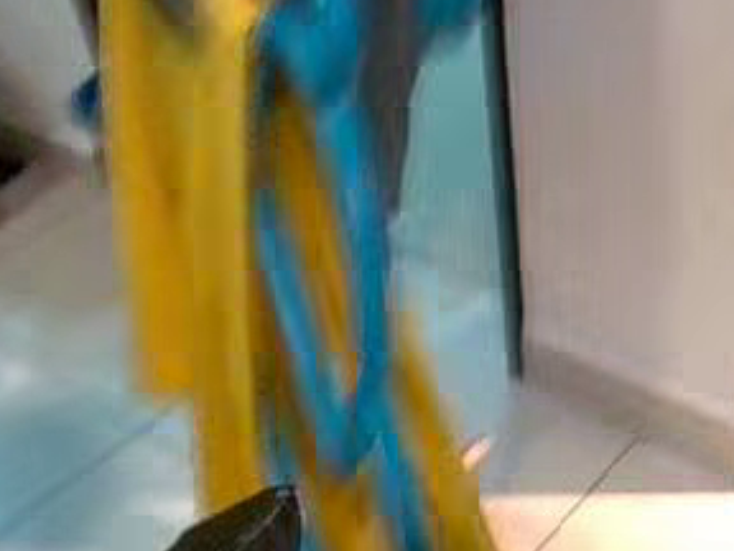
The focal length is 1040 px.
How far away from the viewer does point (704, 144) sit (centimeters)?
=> 96 cm
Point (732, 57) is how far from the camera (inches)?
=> 36 in
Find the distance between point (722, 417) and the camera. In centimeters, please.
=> 111 cm
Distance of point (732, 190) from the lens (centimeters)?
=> 96 cm
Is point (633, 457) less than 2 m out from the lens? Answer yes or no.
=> Yes
